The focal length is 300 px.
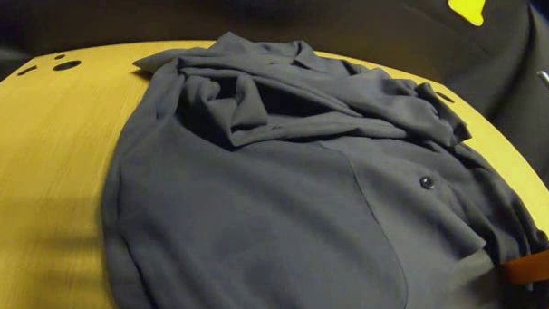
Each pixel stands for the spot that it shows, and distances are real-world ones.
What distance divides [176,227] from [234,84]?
0.175 metres

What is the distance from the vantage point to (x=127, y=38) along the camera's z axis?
53.0 centimetres

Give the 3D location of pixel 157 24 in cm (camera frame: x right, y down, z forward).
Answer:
(-21.1, -32.5, 52.1)

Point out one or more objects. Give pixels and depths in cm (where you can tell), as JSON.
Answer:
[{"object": "button", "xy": [427, 182]}, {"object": "shirt", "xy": [284, 226], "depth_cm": 18.6}]

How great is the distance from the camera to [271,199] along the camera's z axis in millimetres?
202

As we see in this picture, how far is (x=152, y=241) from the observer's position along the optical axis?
151mm

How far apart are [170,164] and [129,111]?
5.07 inches

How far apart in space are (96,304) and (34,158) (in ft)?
0.606

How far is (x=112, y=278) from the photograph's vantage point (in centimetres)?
12.9

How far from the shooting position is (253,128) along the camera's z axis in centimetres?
26.1

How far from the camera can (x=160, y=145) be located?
227mm

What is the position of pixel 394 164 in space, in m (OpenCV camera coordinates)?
(0.118, 0.004, 0.269)

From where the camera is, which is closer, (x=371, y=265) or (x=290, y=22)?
(x=371, y=265)

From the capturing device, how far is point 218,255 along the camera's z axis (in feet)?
0.514

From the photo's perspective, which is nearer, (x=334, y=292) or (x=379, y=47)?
(x=334, y=292)

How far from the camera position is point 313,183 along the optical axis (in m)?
0.228

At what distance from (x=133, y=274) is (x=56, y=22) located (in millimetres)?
615

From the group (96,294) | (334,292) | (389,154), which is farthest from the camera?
(389,154)
